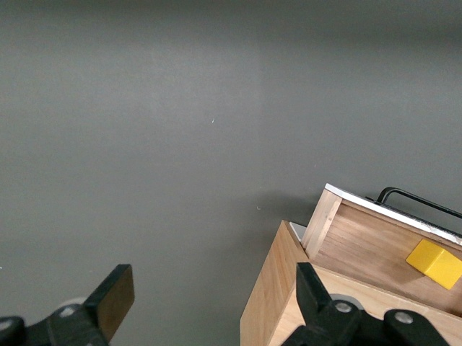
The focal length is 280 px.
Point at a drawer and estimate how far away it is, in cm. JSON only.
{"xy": [375, 241], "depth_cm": 46.8}
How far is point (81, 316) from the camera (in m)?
0.10
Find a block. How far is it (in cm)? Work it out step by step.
Pixel: (432, 262)
Edge pixels: (427, 276), (445, 249)
Size in the image = √((445 − 427)² + (276 − 249)²) = 32 px
True size ≈ 5.0 cm
Depth = focal length × true size ÷ size in the image = 280 × 5.0 ÷ 32 = 43.8 cm
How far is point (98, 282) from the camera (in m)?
0.63
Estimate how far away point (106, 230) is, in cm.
60.6
